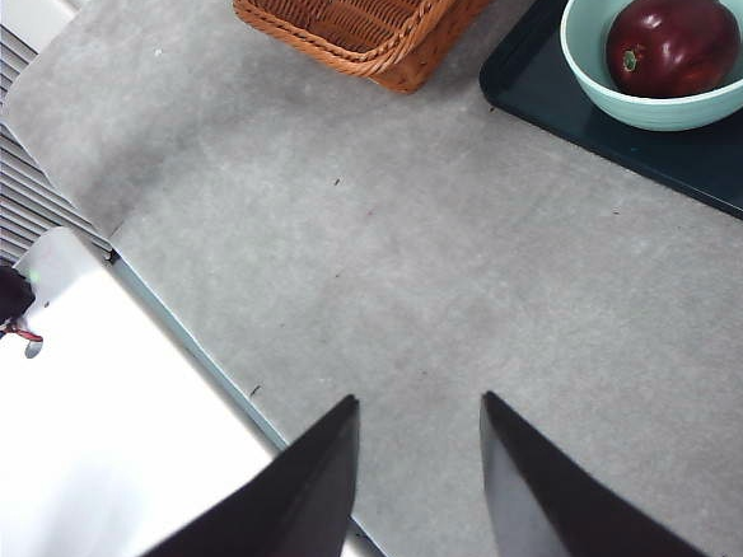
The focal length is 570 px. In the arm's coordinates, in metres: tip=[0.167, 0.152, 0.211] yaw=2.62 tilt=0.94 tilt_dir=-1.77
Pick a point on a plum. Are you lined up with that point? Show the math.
Plum: pixel (671, 38)
Spot straight below the gripper: (572, 514)
Gap right in the image ≈ 0.089 m
Gap up in the image ≈ 0.221 m
Image right, in the arm's axes = (cos(yaw), sin(yaw)) = (cos(2.62), sin(2.62)) = (-0.867, 0.498)
Image up, in the arm's axes = (-sin(yaw), cos(yaw)) = (-0.498, -0.867)
Move = gap right × image right + gap up × image up = 0.089 × (-0.867, 0.498) + 0.221 × (-0.498, -0.867) = (-0.187, -0.147) m
New position = tip + move = (0.167, 0.152) + (-0.187, -0.147) = (-0.020, 0.005) m
Distance to move = √((-0.187)² + (-0.147)²) = 0.238 m
Lined up (within 0.02 m)? 0.238 ≥ 0.02, so no
